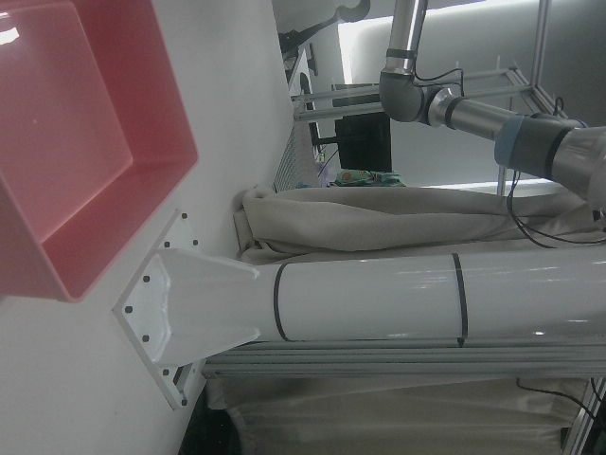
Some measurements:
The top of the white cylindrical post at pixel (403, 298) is 444mm above the table.
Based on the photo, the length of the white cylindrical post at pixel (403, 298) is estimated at 250mm.
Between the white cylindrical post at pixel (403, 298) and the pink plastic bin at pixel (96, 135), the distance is 467mm.
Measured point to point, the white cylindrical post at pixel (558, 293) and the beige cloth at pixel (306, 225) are 548mm apart.
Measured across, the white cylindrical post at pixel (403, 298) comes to 116mm.
